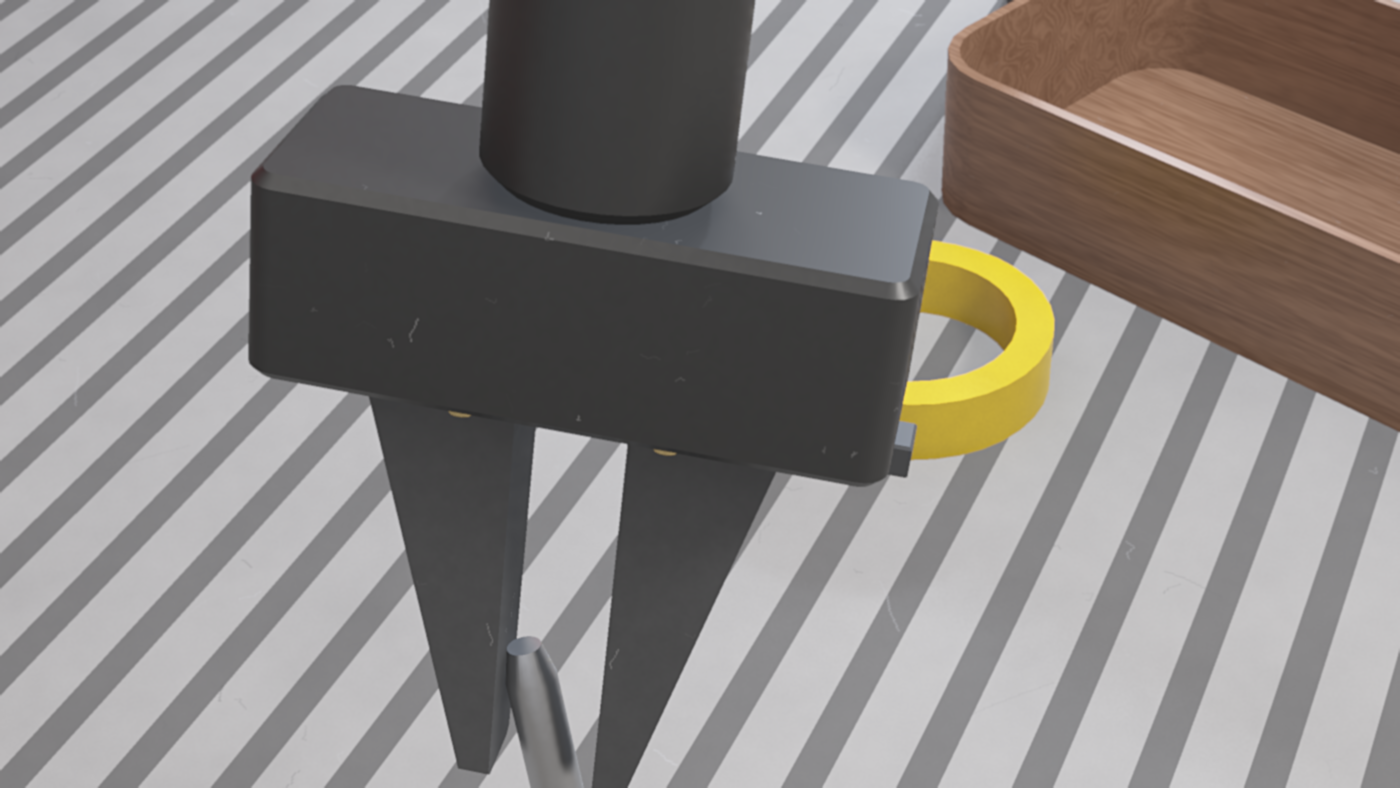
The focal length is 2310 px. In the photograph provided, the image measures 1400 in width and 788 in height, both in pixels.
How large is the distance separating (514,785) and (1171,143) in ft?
1.41

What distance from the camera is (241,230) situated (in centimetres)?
91.8

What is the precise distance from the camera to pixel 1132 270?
2.804 feet

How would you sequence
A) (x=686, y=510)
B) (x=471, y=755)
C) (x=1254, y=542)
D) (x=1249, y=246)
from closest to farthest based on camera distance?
(x=686, y=510)
(x=471, y=755)
(x=1254, y=542)
(x=1249, y=246)

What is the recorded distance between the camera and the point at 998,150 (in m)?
0.88

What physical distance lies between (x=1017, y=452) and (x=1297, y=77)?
263mm

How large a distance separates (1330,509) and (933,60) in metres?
0.33

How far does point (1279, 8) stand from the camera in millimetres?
948

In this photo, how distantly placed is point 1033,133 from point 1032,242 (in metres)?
0.05

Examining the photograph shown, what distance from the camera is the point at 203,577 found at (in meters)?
0.75

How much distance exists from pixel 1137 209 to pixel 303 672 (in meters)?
0.34

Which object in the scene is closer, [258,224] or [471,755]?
[258,224]

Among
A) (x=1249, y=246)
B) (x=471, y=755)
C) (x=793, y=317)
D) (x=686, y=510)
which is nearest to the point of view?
(x=793, y=317)

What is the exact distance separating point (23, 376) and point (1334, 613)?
1.533 feet

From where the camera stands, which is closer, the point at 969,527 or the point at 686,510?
the point at 686,510

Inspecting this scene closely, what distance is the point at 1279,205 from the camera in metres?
0.80

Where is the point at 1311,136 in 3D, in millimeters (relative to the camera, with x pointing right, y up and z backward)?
(252, 106, -951)

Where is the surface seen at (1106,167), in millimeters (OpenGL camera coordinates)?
(148, 83, -841)

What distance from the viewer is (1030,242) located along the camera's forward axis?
887mm

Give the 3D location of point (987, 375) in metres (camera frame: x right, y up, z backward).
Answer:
(0.098, 0.006, -0.788)

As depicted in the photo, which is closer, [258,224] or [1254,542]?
[258,224]

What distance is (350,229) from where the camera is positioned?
0.36 metres

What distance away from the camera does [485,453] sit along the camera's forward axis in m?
0.39
